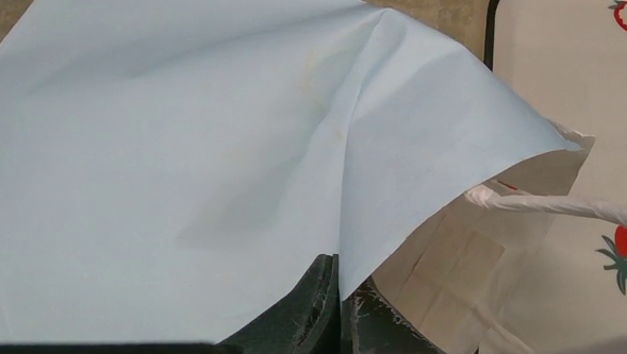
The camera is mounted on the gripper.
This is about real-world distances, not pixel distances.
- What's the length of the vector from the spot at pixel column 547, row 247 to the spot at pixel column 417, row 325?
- Roughly 9.7 centimetres.
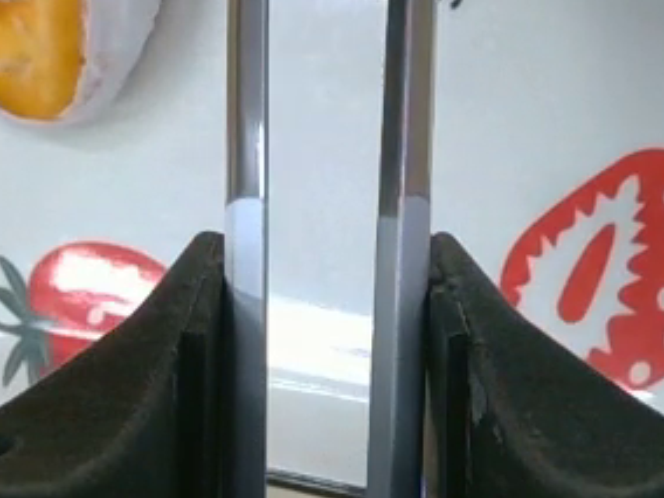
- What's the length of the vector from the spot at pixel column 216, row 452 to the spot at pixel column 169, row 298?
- Roughly 1.9 centimetres.
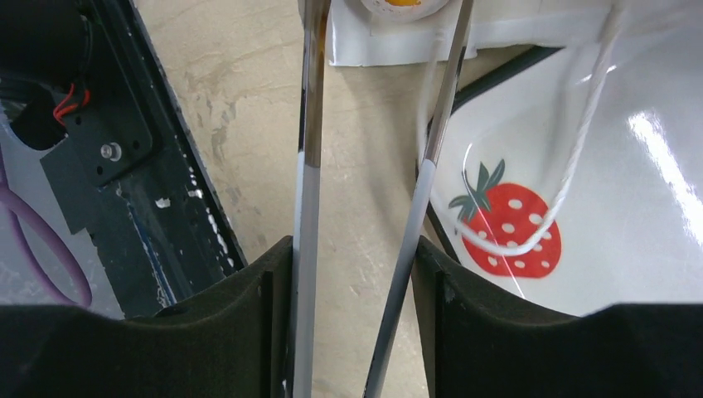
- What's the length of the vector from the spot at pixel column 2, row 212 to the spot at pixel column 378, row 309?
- Roughly 33.1 centimetres.
